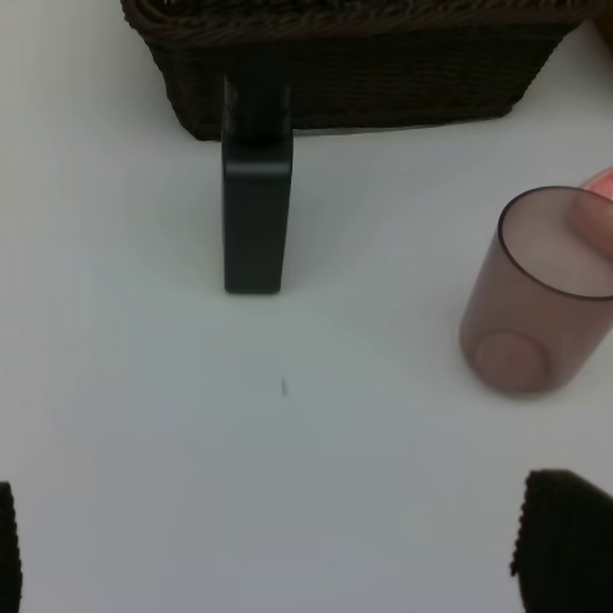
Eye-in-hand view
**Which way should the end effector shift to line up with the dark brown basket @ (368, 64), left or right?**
Right.

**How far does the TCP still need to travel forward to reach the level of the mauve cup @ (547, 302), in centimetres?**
21.5 cm.

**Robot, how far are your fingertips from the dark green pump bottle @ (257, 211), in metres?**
0.273 m.

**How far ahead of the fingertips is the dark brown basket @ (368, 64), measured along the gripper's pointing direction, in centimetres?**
39.8 cm.

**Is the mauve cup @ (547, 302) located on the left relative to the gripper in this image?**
No.

